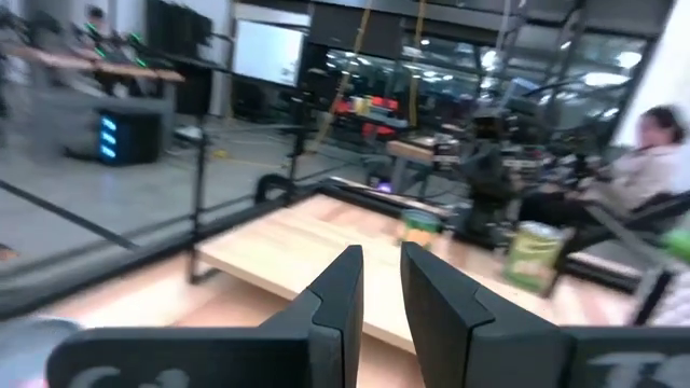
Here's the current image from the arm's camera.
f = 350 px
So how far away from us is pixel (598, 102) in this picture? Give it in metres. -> Approximately 3.048m.
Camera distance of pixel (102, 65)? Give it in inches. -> Approximately 105.0in.
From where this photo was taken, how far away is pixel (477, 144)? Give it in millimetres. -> Approximately 584mm.
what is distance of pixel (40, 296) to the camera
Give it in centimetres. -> Approximately 31.3cm.
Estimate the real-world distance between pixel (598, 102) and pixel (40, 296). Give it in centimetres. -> Approximately 381.4cm.
